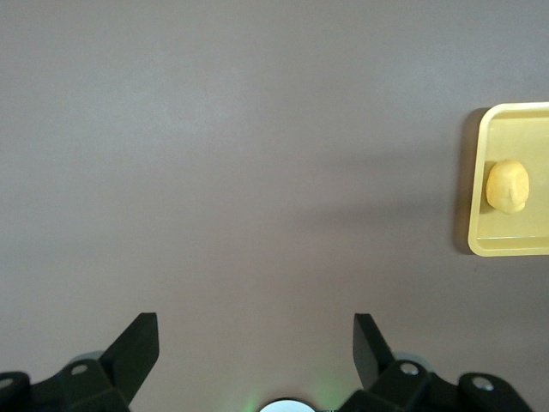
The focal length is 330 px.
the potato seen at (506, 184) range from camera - 21.3 inches
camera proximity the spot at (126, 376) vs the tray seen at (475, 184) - The spot at (126, 376)
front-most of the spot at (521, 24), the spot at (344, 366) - The spot at (521, 24)
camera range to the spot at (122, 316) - 25.9 inches
